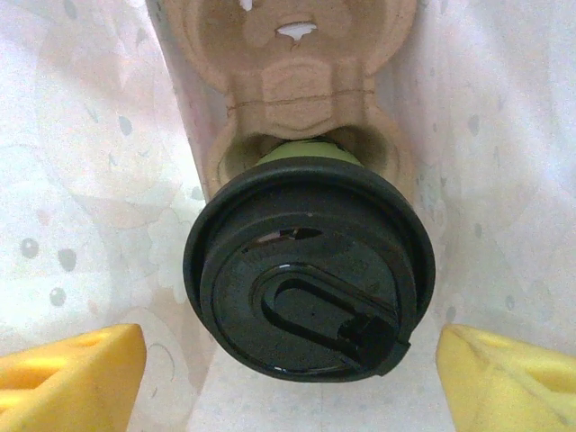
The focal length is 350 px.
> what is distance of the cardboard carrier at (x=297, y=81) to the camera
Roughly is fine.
About 162 mm
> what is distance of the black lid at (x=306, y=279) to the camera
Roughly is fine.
About 108 mm
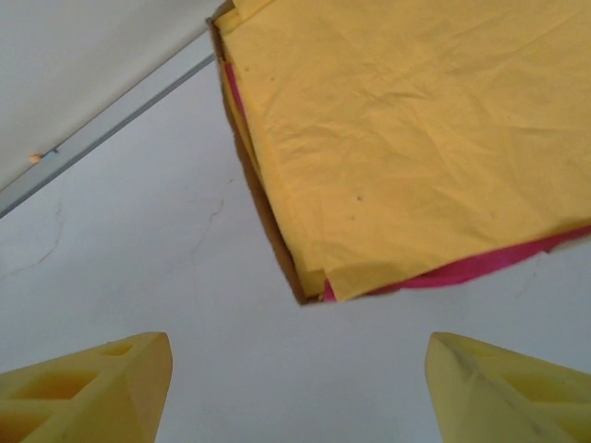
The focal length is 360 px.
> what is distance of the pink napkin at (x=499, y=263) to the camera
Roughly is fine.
About 204 mm
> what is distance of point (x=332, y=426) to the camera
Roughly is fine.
About 284 mm
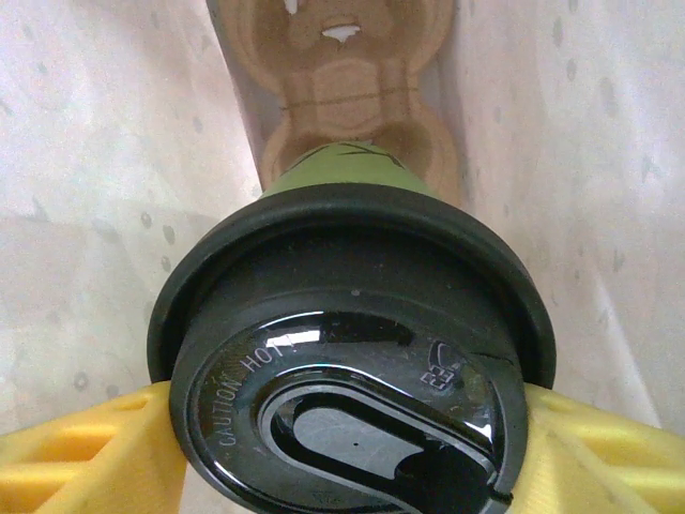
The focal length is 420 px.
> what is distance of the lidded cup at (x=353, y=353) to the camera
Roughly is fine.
About 68 mm
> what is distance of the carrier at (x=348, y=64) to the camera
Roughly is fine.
About 214 mm
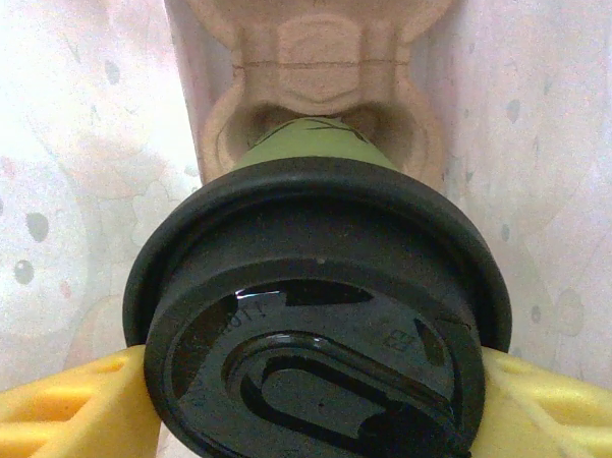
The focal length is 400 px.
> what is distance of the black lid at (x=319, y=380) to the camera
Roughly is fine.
About 75 mm
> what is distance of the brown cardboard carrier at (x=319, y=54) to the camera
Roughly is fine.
About 163 mm
